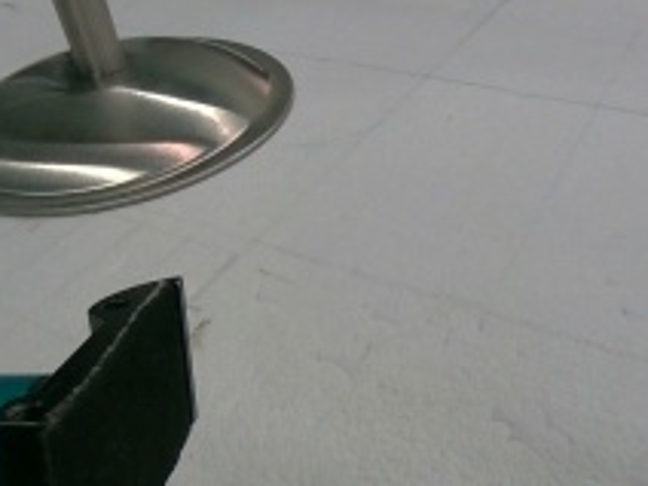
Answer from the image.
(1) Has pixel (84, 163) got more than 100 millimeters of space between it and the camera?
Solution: Yep
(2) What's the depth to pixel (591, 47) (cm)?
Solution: 29.2 centimeters
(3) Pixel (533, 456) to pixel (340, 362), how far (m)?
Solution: 0.051 meters
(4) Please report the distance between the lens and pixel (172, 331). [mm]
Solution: 95 millimeters
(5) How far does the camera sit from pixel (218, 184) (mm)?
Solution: 235 millimeters
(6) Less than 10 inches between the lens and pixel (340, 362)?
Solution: Yep
